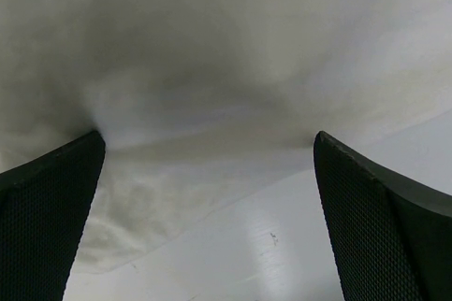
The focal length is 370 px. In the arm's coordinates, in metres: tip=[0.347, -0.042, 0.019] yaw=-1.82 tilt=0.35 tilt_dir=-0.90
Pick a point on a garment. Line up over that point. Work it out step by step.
Garment: at (212, 17)
Spot straight below the gripper: (202, 128)
Error right in the image: about 0.005 m
Error up in the image: about 0.050 m
Image right, in the arm's axes = (cos(yaw), sin(yaw)) = (cos(-1.82), sin(-1.82)) = (-0.247, -0.969)
Image up, in the arm's axes = (-sin(yaw), cos(yaw)) = (0.969, -0.247)
Move = error right * image right + error up * image up = 0.005 * (-0.247, -0.969) + 0.050 * (0.969, -0.247) = (0.047, -0.017) m
New position = tip + move = (0.347, -0.042) + (0.047, -0.017) = (0.394, -0.059) m
Distance to move = sqrt(0.047^2 + (-0.017)^2) = 0.050 m
Lined up before moving (within 0.02 m)? 0.050 >= 0.02, so no
